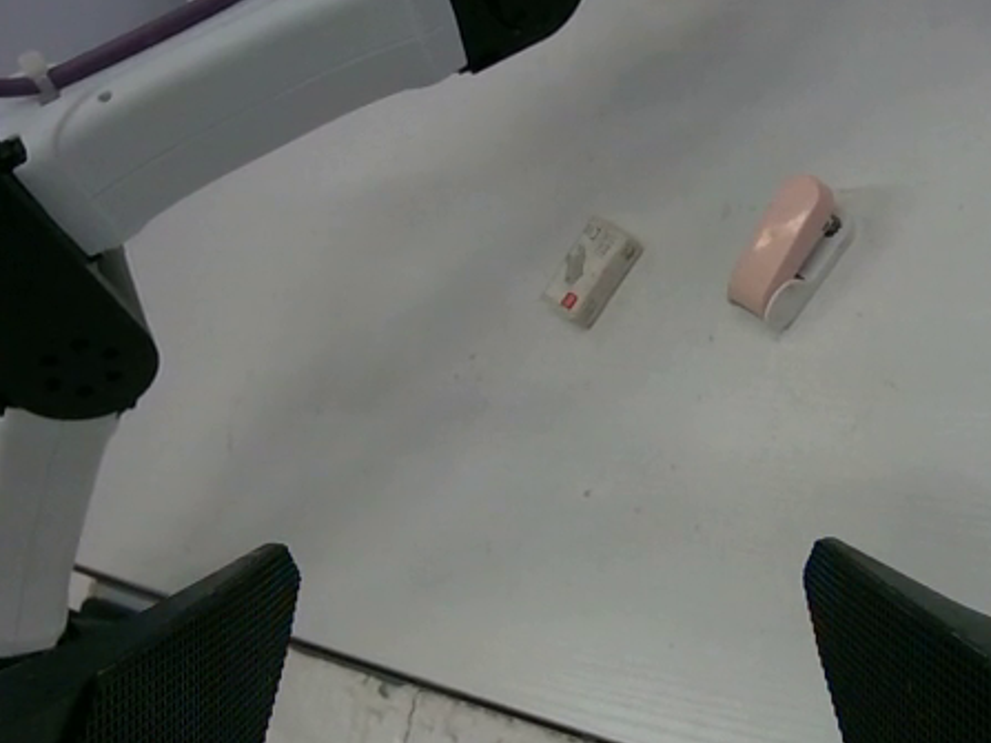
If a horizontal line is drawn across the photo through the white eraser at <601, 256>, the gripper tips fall below it.
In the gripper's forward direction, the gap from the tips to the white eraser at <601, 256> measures 28.8 cm.
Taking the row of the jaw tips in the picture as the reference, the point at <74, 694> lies below it.
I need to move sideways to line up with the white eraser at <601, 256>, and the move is 2.4 cm to the right.
